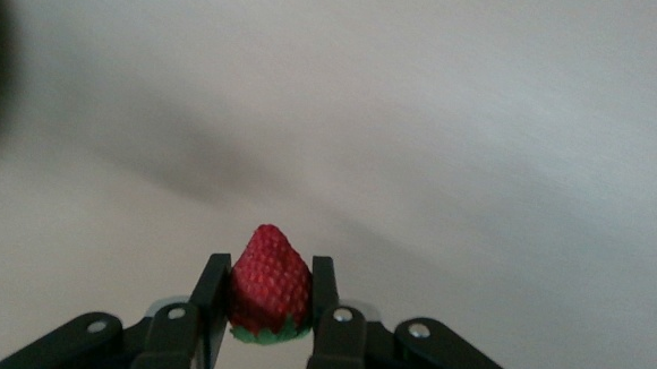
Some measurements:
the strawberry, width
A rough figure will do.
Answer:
1 in.
